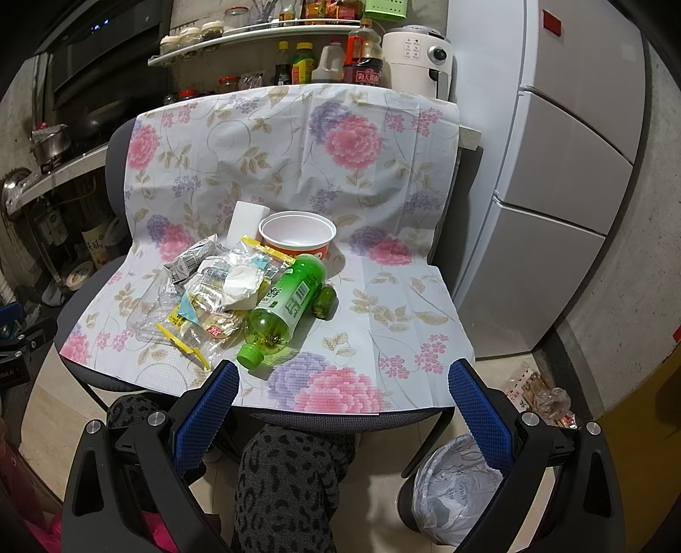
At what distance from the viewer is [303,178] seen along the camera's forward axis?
485 mm

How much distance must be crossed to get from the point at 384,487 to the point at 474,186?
2.793 ft

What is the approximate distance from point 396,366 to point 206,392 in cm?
29.8

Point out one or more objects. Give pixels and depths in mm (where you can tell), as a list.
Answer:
- bin (456, 502): 399 mm
- red bowl (298, 238)
- green bottle (285, 306): 342 mm

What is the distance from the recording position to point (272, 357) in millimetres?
345

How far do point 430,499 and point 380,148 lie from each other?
76.7cm

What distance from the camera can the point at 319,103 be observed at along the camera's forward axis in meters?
0.420

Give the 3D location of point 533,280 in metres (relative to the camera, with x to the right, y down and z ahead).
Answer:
(0.558, -0.026, 0.622)

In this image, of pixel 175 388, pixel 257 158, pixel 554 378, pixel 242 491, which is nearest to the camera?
pixel 242 491

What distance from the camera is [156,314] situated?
1.224 feet

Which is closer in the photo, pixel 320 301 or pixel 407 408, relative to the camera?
pixel 407 408

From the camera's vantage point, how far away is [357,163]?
47.4 centimetres

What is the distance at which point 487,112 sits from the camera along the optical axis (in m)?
0.462

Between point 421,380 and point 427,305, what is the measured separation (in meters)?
0.152

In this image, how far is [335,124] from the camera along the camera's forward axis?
440 millimetres

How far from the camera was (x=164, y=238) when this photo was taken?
20.91 inches

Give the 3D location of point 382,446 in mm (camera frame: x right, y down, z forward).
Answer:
(114, 457, 666)

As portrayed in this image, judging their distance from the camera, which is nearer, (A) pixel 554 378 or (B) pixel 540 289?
(B) pixel 540 289
